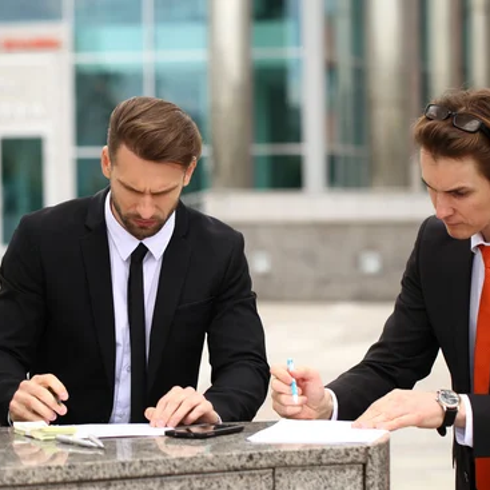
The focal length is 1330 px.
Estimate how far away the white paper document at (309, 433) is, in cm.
342.0
